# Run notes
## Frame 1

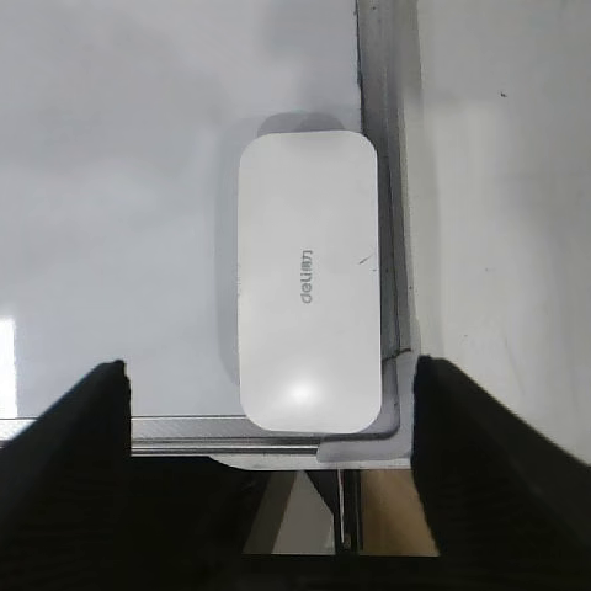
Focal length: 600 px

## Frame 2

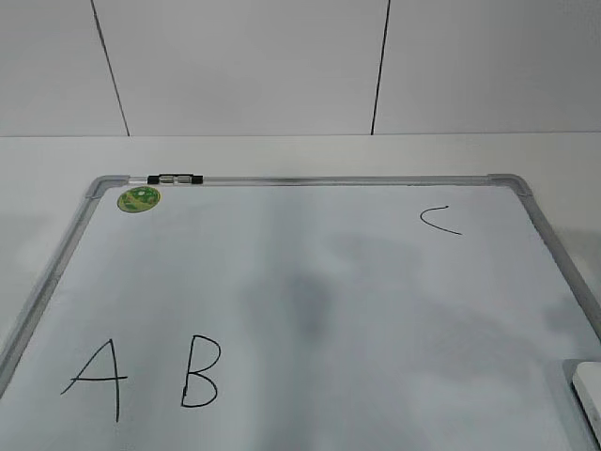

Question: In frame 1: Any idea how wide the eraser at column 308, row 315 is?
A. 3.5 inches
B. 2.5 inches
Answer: B

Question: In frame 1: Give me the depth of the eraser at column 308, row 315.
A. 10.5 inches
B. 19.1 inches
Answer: A

